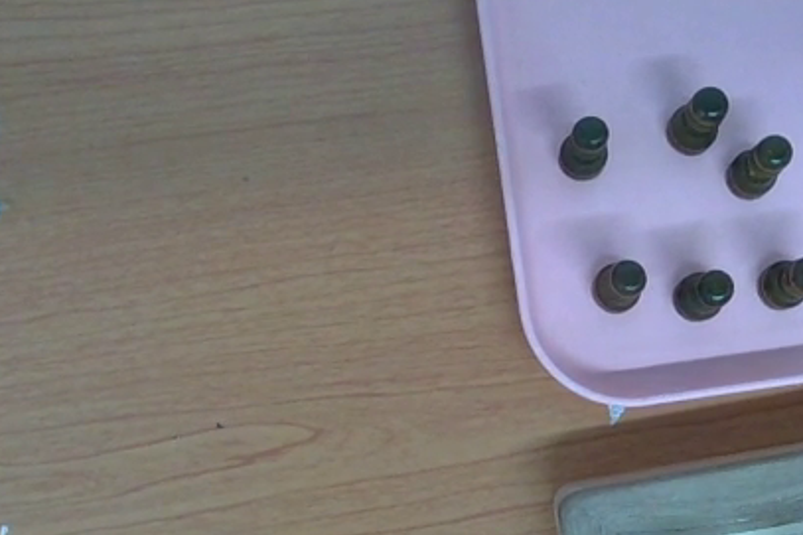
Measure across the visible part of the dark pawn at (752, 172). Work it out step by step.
Real size: about 2.5 cm
Opposite edges: (733, 192), (786, 139)
Size in the image = sqrt((786 - 733)^2 + (192 - 139)^2) = 75 px
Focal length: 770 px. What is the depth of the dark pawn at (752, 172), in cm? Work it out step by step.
Distance from the camera = focal length * real size / size in the image = 770 * 2.5 / 75 = 25.7 cm
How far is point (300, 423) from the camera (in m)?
0.253
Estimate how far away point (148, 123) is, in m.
0.258
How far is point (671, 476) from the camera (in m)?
0.229
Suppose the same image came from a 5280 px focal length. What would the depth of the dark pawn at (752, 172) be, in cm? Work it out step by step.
Distance from the camera = focal length * real size / size in the image = 5280 * 2.5 / 75 = 176.0 cm
